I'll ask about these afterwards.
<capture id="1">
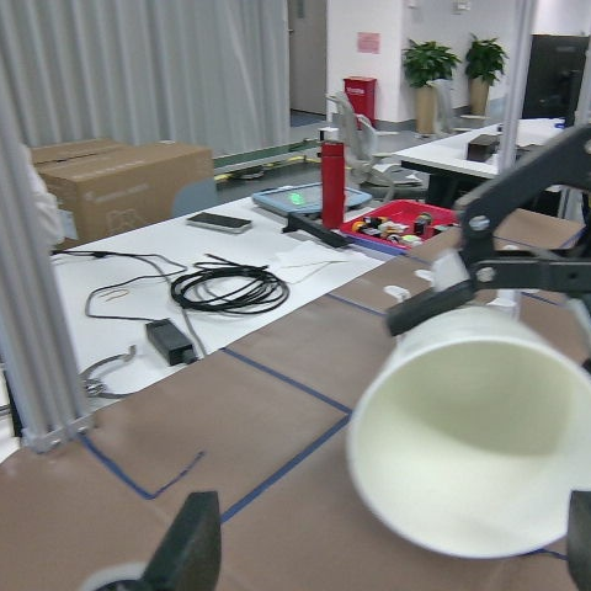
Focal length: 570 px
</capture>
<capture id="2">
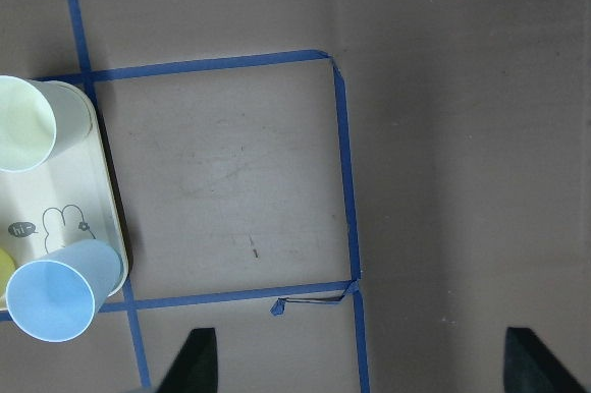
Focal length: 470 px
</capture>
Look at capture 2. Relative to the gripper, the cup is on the left.
